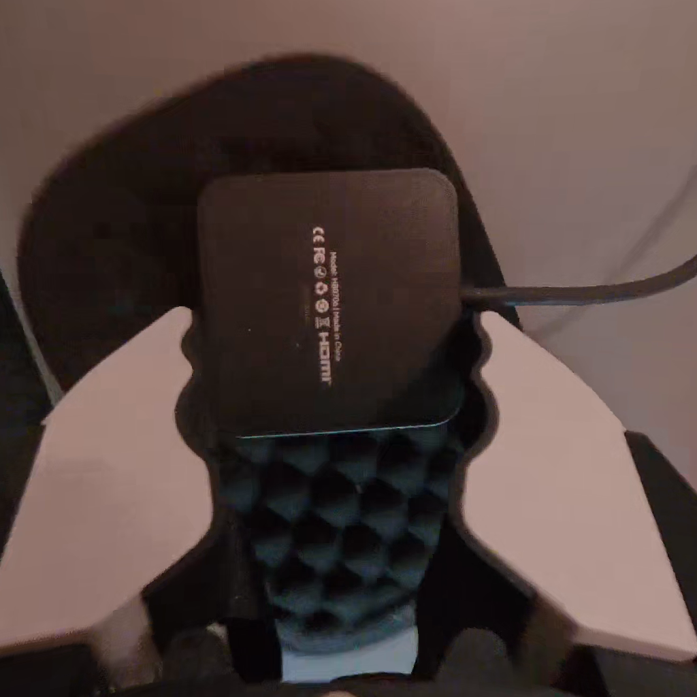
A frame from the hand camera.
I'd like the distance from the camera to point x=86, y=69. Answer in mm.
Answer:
Maybe 143 mm.
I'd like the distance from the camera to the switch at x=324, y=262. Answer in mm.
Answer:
Maybe 131 mm.
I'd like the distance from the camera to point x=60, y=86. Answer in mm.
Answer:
Maybe 144 mm.
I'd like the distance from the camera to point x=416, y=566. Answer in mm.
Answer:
Maybe 180 mm.
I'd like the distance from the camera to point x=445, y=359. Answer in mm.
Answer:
Maybe 136 mm.
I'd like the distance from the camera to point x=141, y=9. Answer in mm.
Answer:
Maybe 142 mm.
